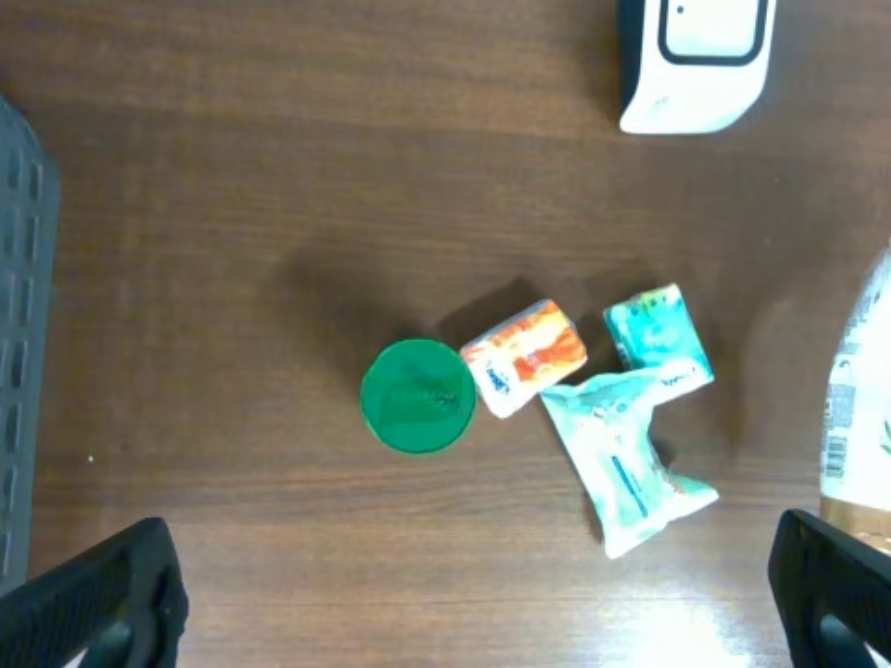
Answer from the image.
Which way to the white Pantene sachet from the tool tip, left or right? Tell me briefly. Confirmed: right.
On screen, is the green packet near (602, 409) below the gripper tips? No.
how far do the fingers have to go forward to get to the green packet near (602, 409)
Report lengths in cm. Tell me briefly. 26.8 centimeters in the pointing direction.
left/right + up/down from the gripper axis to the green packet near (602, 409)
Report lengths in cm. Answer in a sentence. Move 8.1 centimeters to the right and 14.8 centimeters down.
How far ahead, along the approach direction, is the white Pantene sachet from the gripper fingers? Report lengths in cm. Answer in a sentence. The white Pantene sachet is 23.7 centimeters ahead.
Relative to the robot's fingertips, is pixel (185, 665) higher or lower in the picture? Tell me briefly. In the picture, pixel (185, 665) appears lower than the robot's fingertips.
